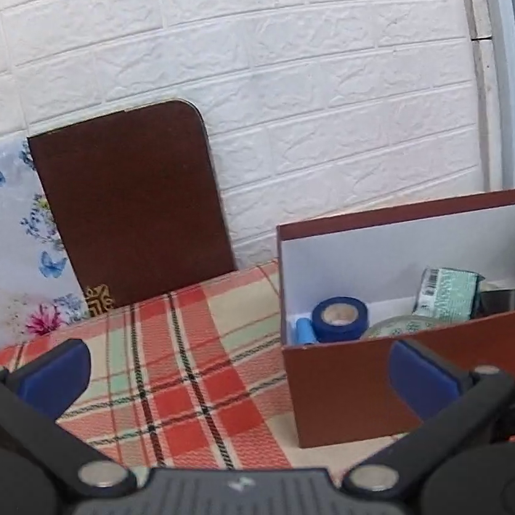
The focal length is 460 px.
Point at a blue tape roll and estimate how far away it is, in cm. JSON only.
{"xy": [340, 318], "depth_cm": 45.3}
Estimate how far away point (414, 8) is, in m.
0.612
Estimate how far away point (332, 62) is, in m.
0.602
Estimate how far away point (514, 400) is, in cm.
7.8
